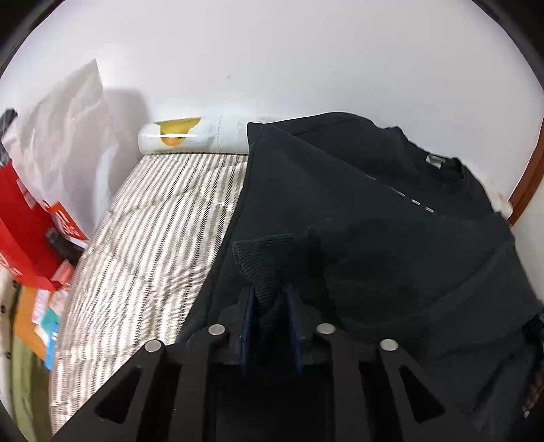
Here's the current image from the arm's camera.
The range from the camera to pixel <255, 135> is 21.0 centimeters.
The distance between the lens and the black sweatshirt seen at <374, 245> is 14.3 centimeters.
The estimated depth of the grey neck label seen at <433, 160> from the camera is 24.7 centimeters.
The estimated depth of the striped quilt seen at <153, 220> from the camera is 17.6 centimeters.
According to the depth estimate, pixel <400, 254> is 14.3 centimeters from the camera.
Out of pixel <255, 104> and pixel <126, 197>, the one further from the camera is pixel <255, 104>.
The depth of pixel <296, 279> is 12.1 centimeters.
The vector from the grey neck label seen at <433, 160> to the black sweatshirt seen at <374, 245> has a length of 25.2 centimeters.
